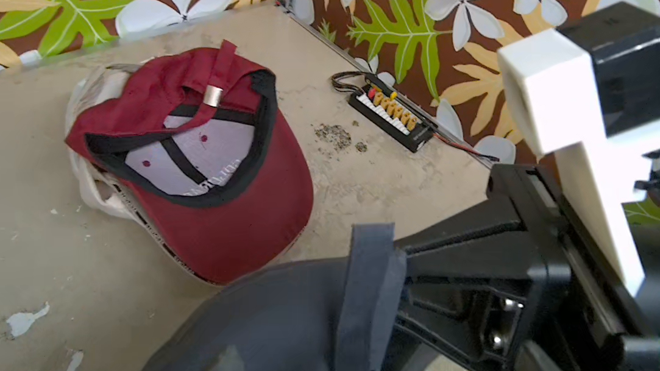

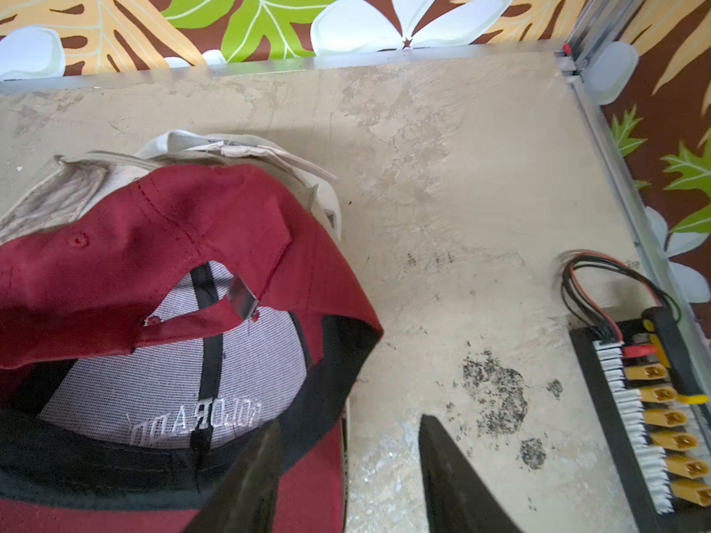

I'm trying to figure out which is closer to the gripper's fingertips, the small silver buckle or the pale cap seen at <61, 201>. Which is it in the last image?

small silver buckle

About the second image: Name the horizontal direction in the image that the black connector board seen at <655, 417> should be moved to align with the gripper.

left

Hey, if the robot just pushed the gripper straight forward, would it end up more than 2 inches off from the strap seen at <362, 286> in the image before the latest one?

No.

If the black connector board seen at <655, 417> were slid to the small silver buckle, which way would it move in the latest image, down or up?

up

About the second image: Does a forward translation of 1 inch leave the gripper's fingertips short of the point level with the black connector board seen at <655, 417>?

Yes.

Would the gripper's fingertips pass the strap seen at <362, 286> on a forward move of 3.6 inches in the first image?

Yes.

